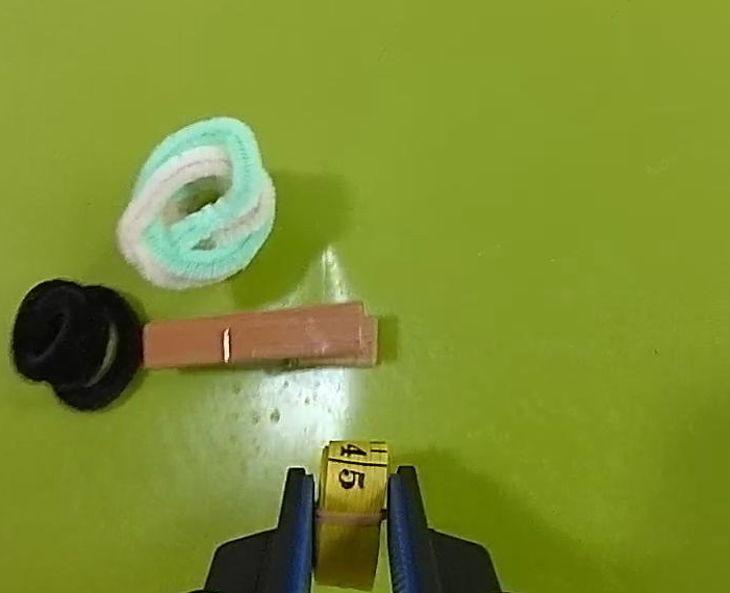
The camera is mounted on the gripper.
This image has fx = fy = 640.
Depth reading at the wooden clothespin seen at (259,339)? It's roughly 15.3 cm from the lens.
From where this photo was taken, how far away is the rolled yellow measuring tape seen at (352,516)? It's 11.5 cm away.
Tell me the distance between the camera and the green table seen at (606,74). The green table seen at (606,74) sits about 15.5 cm away.
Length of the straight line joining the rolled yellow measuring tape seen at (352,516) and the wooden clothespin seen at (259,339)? Best guess: 5.4 cm.
